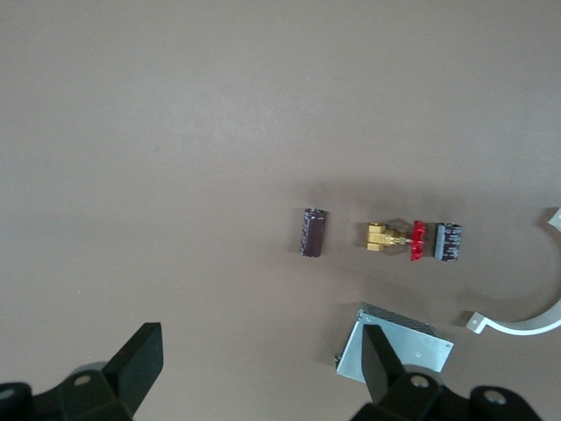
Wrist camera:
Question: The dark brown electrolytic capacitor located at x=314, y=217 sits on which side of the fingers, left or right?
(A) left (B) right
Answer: (B) right

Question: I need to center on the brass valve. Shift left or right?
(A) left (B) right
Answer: (B) right

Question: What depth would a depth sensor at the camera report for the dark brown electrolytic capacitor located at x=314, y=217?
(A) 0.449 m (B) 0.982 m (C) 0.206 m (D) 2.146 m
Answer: (A) 0.449 m

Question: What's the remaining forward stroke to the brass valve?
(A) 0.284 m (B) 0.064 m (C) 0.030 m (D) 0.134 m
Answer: (A) 0.284 m

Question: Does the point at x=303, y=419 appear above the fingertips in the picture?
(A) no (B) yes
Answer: (A) no

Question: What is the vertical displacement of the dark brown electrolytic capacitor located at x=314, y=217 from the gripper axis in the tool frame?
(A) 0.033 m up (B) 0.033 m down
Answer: (A) 0.033 m up

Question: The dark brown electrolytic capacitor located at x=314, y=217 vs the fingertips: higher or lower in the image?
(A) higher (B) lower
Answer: (A) higher

